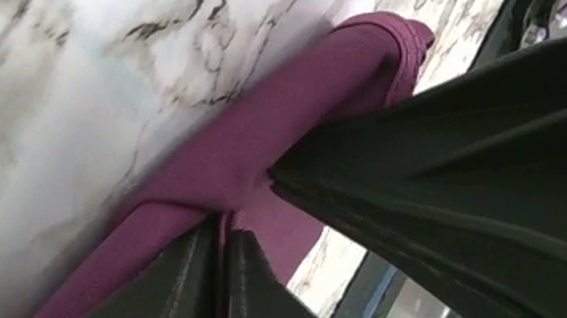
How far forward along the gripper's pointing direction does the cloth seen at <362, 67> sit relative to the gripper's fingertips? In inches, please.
Approx. 1.4 in.
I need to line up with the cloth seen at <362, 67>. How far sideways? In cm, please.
Right by 3.4 cm.
